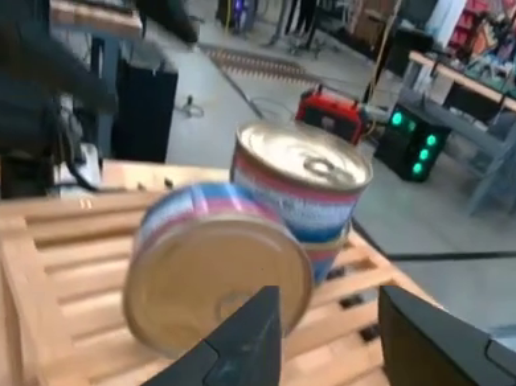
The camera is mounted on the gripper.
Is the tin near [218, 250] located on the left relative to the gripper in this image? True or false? True
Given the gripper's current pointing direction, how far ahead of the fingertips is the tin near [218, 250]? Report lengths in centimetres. 7.8 centimetres
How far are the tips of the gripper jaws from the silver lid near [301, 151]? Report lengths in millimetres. 173 millimetres
